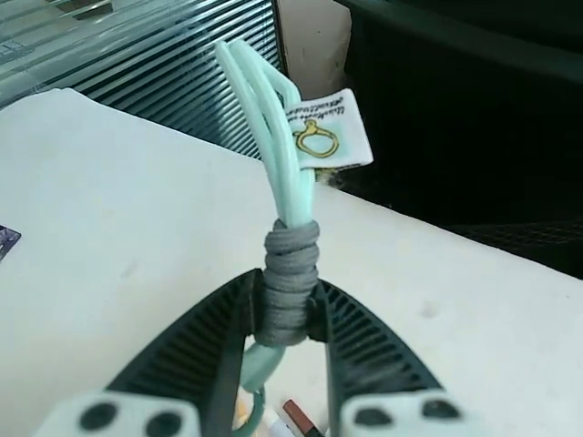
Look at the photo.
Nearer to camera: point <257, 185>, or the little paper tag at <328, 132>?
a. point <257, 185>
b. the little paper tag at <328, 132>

b

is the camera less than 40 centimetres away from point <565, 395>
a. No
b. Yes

b

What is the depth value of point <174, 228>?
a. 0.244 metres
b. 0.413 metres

b

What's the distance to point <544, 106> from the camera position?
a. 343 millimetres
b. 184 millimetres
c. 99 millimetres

a

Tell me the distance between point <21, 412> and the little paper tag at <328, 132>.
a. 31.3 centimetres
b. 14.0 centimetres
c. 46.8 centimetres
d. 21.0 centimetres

a

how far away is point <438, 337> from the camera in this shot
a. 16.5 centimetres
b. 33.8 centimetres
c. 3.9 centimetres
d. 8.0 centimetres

b

